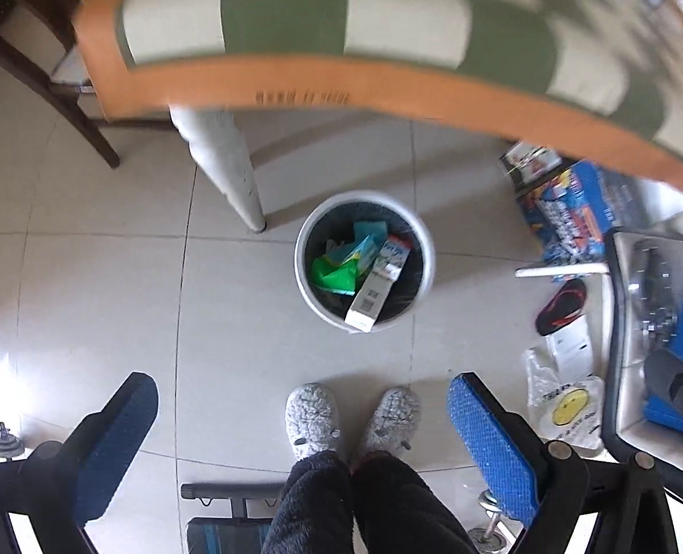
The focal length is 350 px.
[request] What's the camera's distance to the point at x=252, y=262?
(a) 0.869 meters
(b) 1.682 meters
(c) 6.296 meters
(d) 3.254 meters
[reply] a
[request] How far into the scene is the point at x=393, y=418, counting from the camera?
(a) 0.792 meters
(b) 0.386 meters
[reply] a
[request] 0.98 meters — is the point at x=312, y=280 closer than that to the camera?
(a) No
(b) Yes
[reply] b
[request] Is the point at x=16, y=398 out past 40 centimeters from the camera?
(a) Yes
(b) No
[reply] a
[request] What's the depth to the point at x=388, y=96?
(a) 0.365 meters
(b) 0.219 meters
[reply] b
